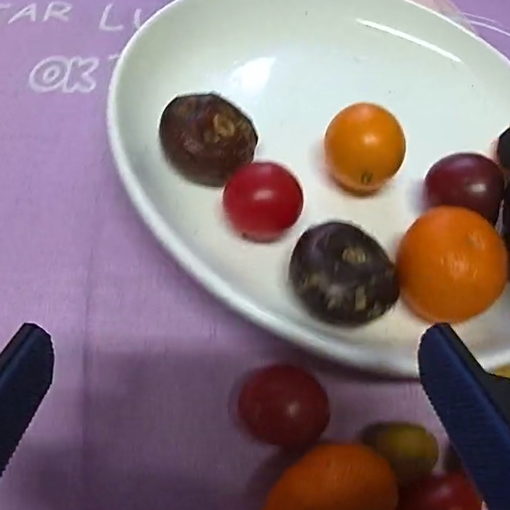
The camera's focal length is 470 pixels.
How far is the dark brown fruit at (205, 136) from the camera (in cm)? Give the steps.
Real span ≈ 3.7 cm
Endpoints: (175, 167), (235, 107)
Span in pixels = √((235 − 175)² + (167 − 107)²) = 85 px
Distance = focal length × real span ÷ span in pixels = 470 × 3.7 ÷ 85 = 20.5 cm
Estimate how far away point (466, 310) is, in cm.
16.0
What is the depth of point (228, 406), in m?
0.156
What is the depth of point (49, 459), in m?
0.135
